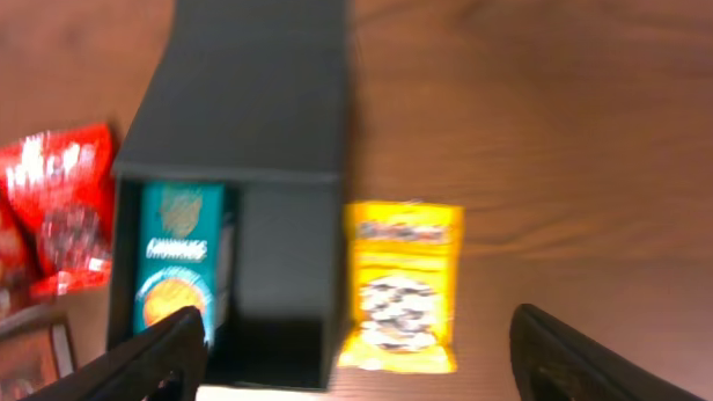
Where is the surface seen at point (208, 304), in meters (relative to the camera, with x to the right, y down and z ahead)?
(-0.138, 0.097, 0.349)

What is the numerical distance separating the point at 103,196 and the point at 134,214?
5.9cm

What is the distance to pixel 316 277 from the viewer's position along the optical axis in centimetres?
39.7

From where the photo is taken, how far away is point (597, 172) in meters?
0.401

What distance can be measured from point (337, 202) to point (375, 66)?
0.562 ft

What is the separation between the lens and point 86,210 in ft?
1.220

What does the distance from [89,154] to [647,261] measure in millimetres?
598

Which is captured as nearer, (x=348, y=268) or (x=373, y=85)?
(x=348, y=268)

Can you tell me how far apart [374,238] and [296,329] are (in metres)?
0.126

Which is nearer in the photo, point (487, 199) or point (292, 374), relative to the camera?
point (292, 374)

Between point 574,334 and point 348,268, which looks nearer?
point 574,334

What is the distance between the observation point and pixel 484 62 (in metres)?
0.410

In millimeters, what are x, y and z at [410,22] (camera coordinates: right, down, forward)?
(60, -197, 414)

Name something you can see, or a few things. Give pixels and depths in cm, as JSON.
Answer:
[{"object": "yellow snack pack", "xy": [396, 284], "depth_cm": 37.5}, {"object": "container", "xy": [288, 268], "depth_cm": 39.7}]

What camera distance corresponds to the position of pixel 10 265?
0.366 meters

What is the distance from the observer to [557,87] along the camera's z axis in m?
0.407

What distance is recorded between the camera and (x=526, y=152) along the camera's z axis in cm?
40.4

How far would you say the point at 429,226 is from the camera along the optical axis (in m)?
0.392
